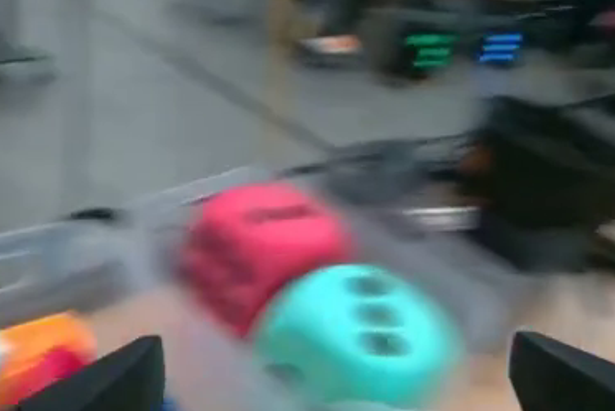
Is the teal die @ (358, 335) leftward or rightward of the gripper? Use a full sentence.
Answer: The side of the gripper that the teal die @ (358, 335) is on is the right.
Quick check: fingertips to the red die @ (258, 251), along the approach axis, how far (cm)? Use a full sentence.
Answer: The remaining forward travel before the fingers are even with the red die @ (258, 251) is 19.0 cm.
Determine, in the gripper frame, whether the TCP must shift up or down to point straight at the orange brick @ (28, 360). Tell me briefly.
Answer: It's down.
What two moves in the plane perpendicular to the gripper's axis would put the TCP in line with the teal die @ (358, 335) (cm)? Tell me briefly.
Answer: You'd move 2.4 cm to the right and 6.7 cm down.
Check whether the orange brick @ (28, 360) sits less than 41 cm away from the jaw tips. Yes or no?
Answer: Yes
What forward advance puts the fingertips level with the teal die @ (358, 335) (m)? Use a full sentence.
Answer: The teal die @ (358, 335) lies ahead of the gripper tips, along the gripper axis, by 0.132 m.
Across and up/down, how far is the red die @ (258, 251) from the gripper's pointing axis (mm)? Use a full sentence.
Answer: The gripper should go 27 mm to the left and 45 mm down.
